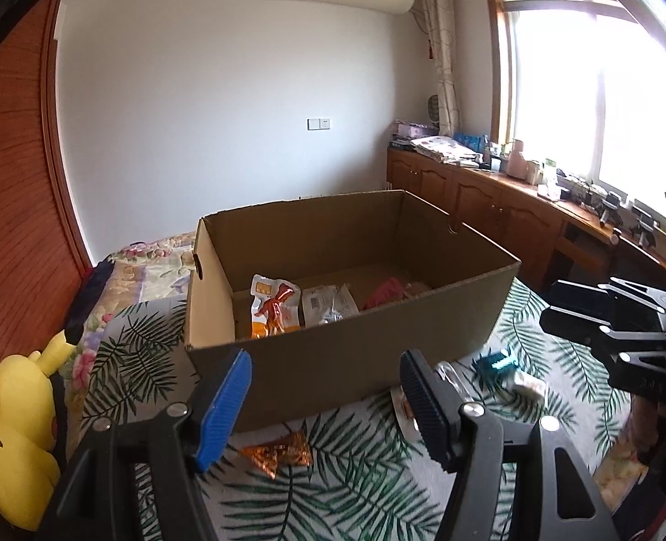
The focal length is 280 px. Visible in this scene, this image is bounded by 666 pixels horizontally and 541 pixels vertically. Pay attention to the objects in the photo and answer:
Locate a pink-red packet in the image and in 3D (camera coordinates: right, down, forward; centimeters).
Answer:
[386, 291], at (6.7, 2.5, 34.4)

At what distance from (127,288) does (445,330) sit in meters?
0.949

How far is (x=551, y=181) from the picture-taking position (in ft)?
3.484

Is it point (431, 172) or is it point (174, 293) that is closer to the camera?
point (174, 293)

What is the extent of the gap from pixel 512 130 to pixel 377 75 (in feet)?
3.566

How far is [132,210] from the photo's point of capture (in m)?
1.615

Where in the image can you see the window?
[603,92]

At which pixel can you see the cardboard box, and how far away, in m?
[352, 357], 0.203 m

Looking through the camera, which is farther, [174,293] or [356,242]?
[174,293]

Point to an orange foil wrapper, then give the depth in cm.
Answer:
(279, 453), 18.7 cm

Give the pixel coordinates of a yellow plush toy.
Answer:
(14, 430)

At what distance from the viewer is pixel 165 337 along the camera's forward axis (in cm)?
31.3

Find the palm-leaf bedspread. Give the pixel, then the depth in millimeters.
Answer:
(329,503), 164 millimeters

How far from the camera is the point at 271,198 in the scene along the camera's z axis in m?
2.026

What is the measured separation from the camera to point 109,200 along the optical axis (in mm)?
1495

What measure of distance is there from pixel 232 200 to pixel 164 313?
1734 mm

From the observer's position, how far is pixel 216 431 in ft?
0.226

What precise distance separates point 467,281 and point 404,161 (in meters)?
1.997

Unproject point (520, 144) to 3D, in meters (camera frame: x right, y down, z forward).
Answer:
(1.102, -0.754, 1.257)

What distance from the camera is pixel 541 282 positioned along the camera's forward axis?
43.65 inches

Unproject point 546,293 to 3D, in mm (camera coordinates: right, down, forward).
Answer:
(1117, 107, 1154)

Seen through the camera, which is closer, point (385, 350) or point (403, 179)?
point (385, 350)

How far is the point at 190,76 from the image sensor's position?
1.330m
